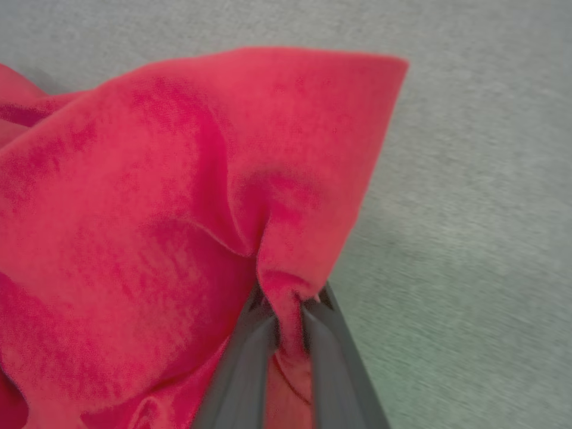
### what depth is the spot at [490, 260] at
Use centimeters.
12 centimeters

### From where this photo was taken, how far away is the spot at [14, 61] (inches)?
6 inches

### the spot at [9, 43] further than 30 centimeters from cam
no

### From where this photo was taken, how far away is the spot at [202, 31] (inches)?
6 inches

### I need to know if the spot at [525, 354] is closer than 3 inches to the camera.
no

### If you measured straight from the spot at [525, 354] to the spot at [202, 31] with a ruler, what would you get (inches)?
8 inches

